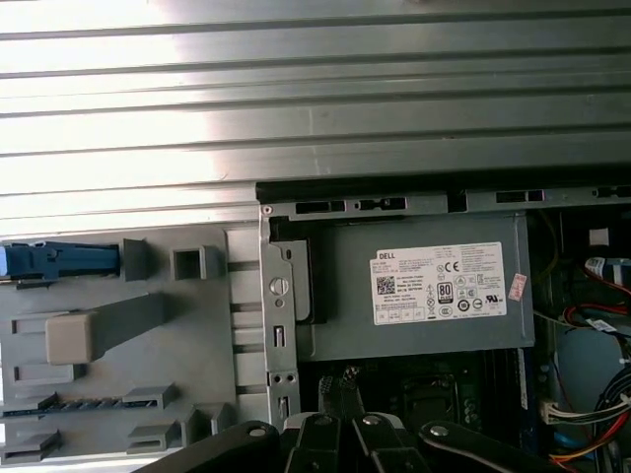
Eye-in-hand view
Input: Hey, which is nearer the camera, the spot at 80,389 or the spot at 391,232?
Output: The spot at 391,232.
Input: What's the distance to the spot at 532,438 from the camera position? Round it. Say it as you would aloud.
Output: Thirteen inches.
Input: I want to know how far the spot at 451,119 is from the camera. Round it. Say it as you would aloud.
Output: Fifteen inches.
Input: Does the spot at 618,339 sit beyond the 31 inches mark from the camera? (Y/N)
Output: N.
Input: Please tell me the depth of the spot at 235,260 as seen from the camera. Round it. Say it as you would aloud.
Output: Fifteen inches.
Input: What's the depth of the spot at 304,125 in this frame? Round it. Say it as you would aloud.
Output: Fifteen inches.
